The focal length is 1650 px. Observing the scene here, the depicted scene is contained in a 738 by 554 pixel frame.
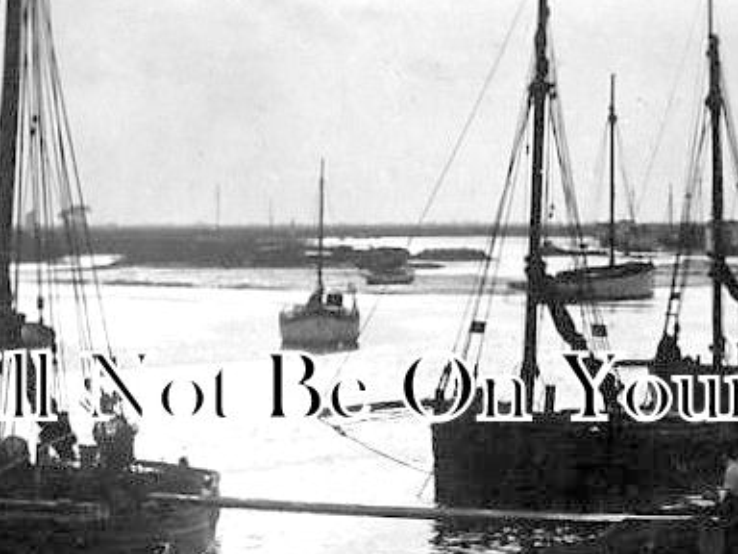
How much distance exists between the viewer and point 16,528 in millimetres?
20442

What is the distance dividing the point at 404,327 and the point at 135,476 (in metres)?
57.2

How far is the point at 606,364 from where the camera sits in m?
25.6

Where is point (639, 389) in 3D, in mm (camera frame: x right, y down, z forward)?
(5733, 2410, 35662)

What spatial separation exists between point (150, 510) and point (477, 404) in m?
9.89

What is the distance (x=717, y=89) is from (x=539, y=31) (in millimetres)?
6904

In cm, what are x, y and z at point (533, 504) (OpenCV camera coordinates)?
(283, 394, 2864)

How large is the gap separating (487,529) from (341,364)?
31.6 metres

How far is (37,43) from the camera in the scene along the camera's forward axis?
73.7 ft

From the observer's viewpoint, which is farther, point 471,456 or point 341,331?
point 341,331

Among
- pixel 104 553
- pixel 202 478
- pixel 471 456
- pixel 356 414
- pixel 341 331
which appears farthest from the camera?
pixel 341 331

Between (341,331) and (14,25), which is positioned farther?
(341,331)

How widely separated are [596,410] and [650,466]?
2.05 meters

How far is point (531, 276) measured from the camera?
30286mm

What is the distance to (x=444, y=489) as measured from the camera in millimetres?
29546

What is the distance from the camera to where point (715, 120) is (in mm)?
34677

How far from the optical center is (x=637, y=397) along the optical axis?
1325 inches

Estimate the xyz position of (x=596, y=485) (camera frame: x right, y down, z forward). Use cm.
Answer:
(390, 358, 2856)

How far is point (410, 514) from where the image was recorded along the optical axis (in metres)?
20.0

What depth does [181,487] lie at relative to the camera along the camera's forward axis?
947 inches

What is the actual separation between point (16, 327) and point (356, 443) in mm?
18836

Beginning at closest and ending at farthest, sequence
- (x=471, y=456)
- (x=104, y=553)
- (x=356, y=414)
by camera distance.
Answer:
1. (x=104, y=553)
2. (x=471, y=456)
3. (x=356, y=414)
